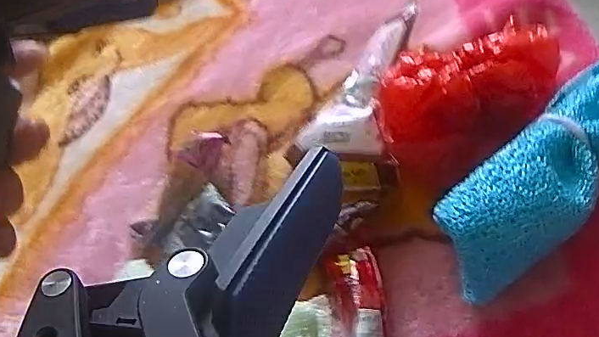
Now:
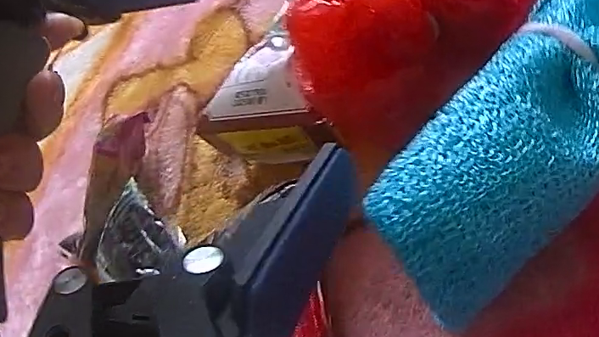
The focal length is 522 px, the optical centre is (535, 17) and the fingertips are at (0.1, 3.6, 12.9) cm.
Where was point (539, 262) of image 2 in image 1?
[538, 267]
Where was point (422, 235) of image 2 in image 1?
[473, 232]
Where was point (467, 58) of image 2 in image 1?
[497, 132]
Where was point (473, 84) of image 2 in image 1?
[508, 147]
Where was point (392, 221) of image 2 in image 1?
[457, 221]
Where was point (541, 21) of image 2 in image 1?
[554, 113]
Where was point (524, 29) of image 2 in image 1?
[543, 117]
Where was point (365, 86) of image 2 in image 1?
[428, 142]
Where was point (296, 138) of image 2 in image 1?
[366, 172]
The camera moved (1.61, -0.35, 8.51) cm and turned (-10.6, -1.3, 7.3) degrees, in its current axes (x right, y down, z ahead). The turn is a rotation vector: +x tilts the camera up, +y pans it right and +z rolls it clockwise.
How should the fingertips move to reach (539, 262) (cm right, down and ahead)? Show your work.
Same point in image 1: (538, 267)
Lens distortion: too large to triangulate
Estimated depth ~ 14.9 cm
Right of the camera ~ 0.1 cm
Down from the camera ~ 7.6 cm
Offset = (right, down, depth) - fingertips = (0.1, 7.6, 14.9) - (0.1, 3.6, 12.9) = (0.0, 4.0, 2.0) cm
Between the fingers? no
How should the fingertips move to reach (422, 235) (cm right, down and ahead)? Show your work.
Same point in image 1: (473, 232)
Lens distortion: large, but it has little effect on this depth
Without the rotation = (473, 232) rotated by (10.6, 1.3, -7.3) degrees = (508, 131)
Disparity in y = 131 - 235 = -104 px
Pixels from centre = 131 - 17 = 114 px
Depth = (focal length * move down - pixels from centre * move ahead) / disparity = (522 * (-0.35) - 114 * 8.51) / (-104) = (-182.7 - 970.14) / (-104) = -1152.84 / (-104) = 11.1 cm
Right of the camera ~ -2.6 cm
Down from the camera ~ 5.0 cm
Offset = (right, down, depth) - fingertips = (-2.6, 5.0, 11.1) - (0.1, 3.6, 12.9) = (-2.7, 1.4, -1.8) cm
Between the fingers? maybe
